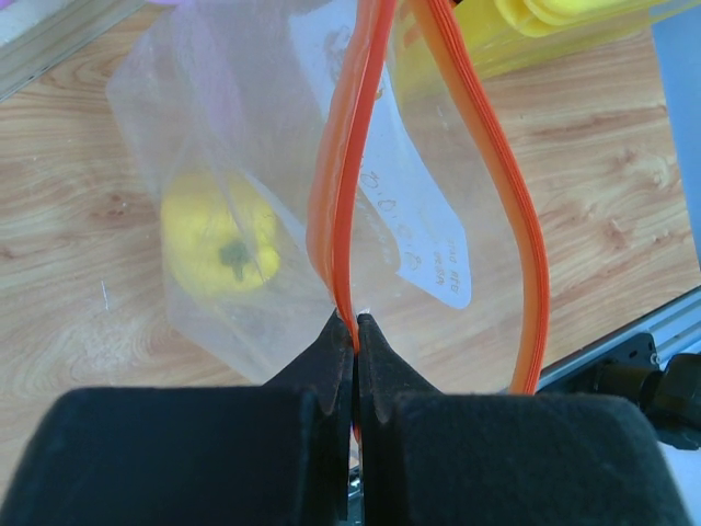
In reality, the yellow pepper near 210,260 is 8.6 cm wide.
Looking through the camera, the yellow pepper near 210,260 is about 33.1 cm away.
